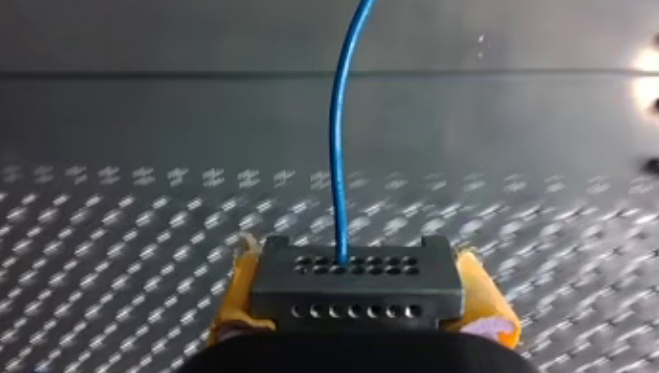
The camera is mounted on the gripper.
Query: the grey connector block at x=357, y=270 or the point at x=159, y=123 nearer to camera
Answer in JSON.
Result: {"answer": "grey connector block at x=357, y=270"}
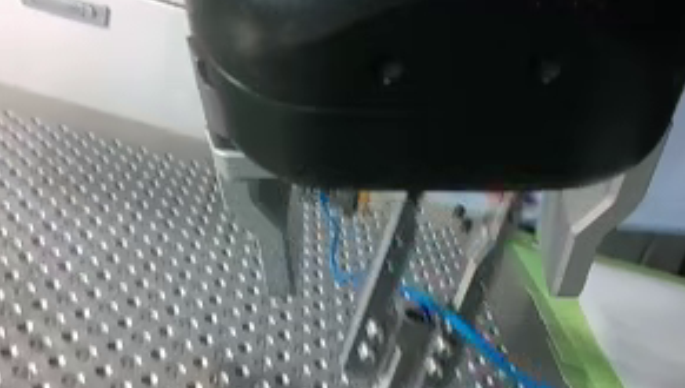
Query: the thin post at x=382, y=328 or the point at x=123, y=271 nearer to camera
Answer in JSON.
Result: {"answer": "thin post at x=382, y=328"}
